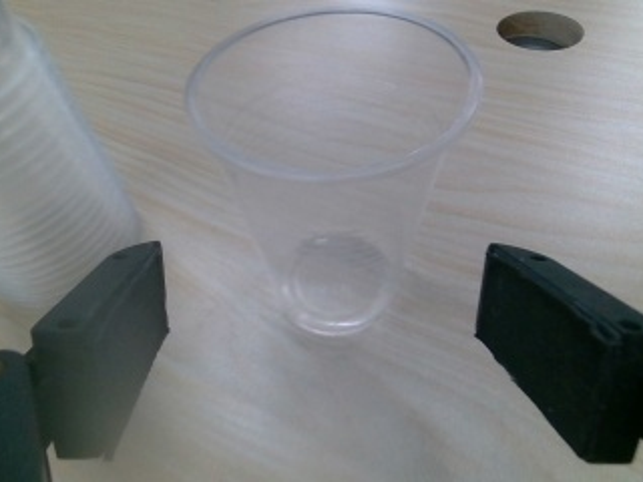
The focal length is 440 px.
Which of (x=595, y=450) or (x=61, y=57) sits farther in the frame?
(x=61, y=57)

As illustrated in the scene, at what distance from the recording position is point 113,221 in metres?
0.18

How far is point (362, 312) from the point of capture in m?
0.17

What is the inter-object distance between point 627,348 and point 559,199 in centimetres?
14.9

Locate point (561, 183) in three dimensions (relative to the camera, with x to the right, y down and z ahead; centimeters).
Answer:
(10.8, -2.6, 20.7)

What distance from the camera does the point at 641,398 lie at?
0.235 feet

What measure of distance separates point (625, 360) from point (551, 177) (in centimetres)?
15.9

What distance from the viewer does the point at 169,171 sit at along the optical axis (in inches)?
8.76

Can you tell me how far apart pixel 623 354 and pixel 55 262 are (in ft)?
0.56

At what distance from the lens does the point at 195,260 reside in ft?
0.62

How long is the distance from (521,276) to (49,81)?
15.0 cm

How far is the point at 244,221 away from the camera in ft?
0.66

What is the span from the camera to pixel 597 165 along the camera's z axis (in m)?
0.21

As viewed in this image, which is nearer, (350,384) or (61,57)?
(350,384)

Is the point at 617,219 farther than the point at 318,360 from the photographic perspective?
Yes

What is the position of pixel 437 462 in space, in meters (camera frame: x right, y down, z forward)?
(0.035, 0.068, 0.138)

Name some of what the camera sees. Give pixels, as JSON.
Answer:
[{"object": "single clear plastic cup", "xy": [330, 151]}]

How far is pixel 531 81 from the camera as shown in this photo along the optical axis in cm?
25.6
